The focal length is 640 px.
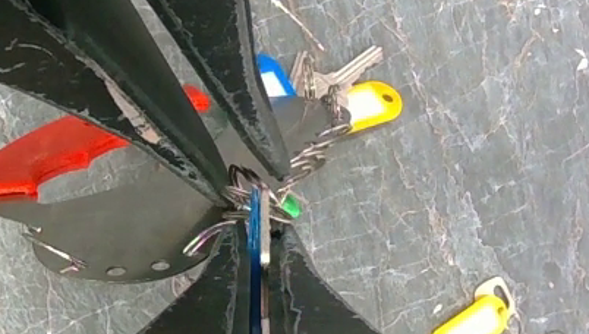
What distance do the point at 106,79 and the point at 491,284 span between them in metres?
0.266

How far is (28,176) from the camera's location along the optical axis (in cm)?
16.8

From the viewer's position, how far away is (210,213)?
0.165 m

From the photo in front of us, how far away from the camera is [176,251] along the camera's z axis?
6.52 inches

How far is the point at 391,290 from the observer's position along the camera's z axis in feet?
1.010

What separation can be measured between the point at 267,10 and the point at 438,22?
0.298 feet

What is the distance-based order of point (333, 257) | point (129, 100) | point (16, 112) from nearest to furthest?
point (129, 100)
point (16, 112)
point (333, 257)

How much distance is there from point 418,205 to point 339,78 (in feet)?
0.246

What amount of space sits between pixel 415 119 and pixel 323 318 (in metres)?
0.231

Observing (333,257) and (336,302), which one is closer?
(336,302)

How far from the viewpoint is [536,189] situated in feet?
1.126

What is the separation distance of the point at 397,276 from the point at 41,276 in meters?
0.163

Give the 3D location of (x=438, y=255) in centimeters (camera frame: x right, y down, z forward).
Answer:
(7.1, 4.4, 31.8)

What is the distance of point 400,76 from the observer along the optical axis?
12.07 inches

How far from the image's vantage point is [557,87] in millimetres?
347

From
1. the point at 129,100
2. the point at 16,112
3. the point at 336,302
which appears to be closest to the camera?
the point at 336,302

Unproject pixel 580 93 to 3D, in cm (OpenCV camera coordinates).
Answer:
(15.7, -4.1, 35.4)

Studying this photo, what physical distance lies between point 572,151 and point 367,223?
133mm

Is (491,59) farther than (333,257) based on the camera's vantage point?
Yes

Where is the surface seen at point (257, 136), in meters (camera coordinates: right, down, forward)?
(-0.009, -0.007, 0.144)

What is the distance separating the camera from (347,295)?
0.298 meters

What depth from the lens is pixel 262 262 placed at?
118mm
